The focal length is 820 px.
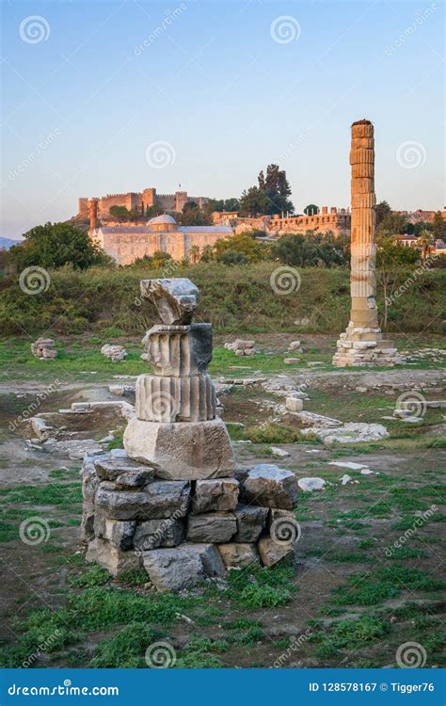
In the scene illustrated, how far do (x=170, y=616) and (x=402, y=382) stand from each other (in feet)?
48.8

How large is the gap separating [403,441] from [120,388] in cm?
684

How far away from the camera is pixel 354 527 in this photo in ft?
27.6

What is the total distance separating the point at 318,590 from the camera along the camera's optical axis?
22.1ft

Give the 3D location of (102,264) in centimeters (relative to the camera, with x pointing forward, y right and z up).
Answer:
(4216, -625, 455)

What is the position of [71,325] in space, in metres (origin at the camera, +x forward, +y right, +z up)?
(29.48, -5.49, 1.00)

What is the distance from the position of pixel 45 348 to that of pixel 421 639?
20278 mm

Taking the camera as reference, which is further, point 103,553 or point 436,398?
point 436,398

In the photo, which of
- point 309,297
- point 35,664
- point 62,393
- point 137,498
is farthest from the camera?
point 309,297

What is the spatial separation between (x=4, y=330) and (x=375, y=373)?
13.6 meters

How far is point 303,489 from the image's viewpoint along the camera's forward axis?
1011cm

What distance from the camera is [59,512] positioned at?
360 inches

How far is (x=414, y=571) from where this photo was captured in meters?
7.04

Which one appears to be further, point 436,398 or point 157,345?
point 436,398

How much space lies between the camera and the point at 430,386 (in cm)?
1972

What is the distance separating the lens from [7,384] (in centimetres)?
1975

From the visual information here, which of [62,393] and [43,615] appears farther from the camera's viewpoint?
[62,393]

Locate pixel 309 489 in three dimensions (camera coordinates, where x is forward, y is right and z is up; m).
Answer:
(10.12, 1.07, -1.69)

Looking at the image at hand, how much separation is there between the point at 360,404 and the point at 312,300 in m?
17.1

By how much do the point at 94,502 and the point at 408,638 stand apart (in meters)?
3.07

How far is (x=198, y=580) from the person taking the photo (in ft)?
22.1

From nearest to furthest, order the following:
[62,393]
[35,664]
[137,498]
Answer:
[35,664] → [137,498] → [62,393]

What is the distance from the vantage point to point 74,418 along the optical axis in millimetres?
15977
